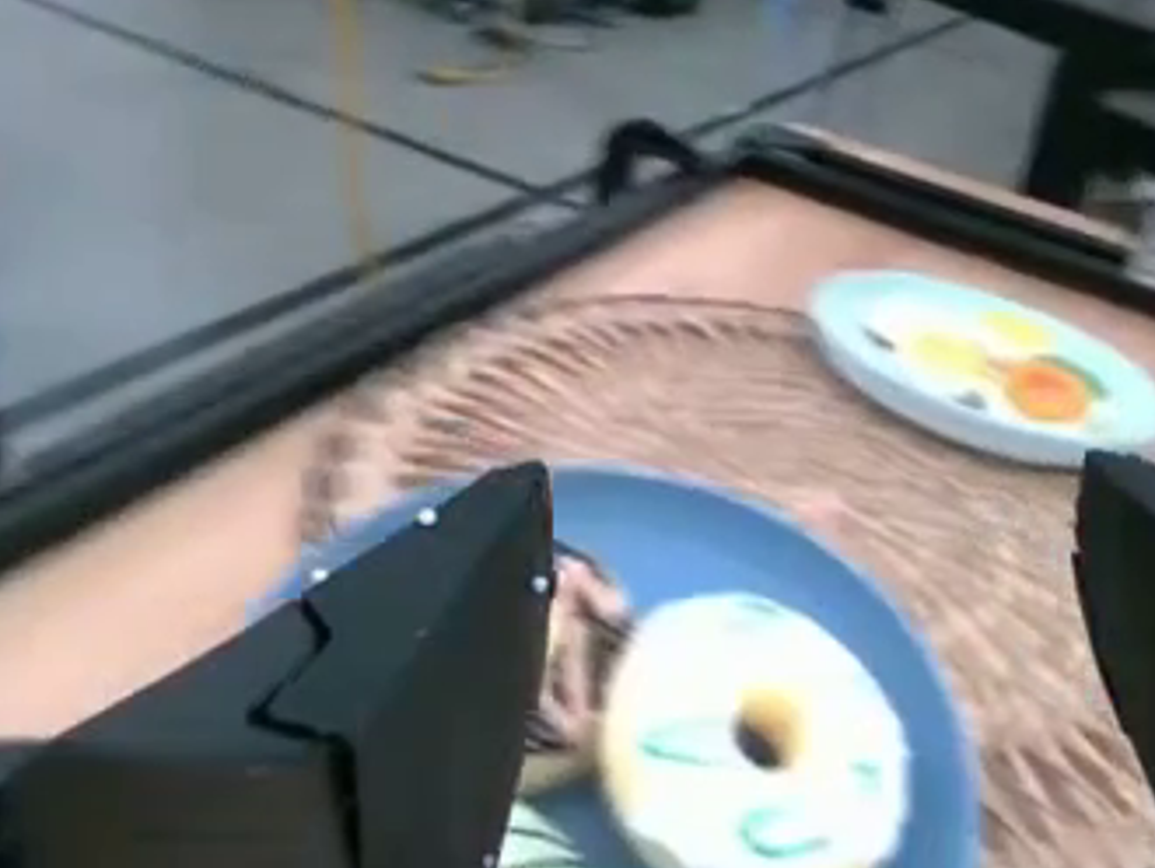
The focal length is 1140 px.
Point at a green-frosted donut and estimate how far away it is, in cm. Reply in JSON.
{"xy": [547, 848], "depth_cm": 28.3}
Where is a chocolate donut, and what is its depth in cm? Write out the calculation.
Position in the image: (589, 621)
Opposite edges: (560, 781), (596, 563)
Apparent size = sqrt((596 - 560)^2 + (781 - 563)^2) = 221 px
Physical size ≈ 6.2 cm
Depth = focal length * physical size / apparent size = 1140 * 6.2 / 221 = 32.0 cm
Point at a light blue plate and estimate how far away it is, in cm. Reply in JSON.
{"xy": [922, 397], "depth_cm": 51.7}
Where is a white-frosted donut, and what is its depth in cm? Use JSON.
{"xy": [750, 729], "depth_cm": 28.9}
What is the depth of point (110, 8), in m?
3.562
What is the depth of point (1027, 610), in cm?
42.3
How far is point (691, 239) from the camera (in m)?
0.696
